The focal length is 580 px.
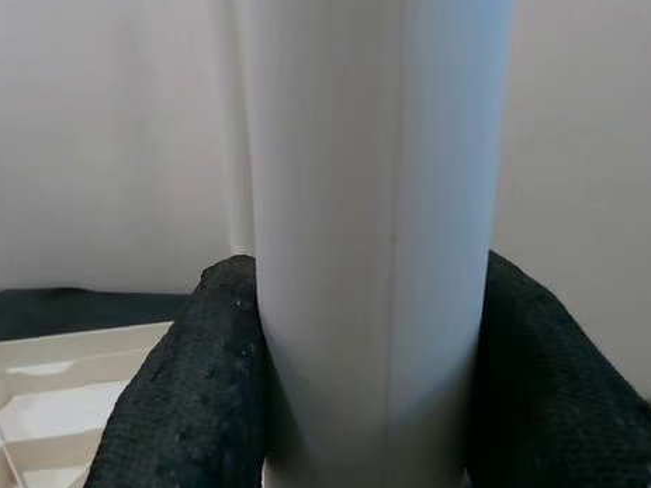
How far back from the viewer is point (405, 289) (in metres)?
0.063

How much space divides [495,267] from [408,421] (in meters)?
0.023

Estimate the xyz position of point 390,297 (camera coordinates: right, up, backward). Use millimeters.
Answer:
(7, -6, -63)

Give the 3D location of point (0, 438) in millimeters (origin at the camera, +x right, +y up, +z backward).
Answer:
(-292, -175, -519)

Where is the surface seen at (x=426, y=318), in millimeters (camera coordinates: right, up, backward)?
(11, -8, -65)

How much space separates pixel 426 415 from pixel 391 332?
0.042ft

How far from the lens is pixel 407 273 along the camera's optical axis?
62 millimetres

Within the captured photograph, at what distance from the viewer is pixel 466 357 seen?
7.0 cm

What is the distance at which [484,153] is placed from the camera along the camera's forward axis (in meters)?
0.062

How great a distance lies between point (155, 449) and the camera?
0.179ft

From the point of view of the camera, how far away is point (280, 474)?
0.078 meters

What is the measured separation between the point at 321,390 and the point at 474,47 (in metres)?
0.042

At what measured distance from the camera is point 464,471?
0.259 ft

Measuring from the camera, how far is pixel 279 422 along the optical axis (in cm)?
7.4

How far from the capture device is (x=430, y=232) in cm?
6.1

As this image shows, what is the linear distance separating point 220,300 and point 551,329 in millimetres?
39

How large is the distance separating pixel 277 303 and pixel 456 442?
0.029 meters
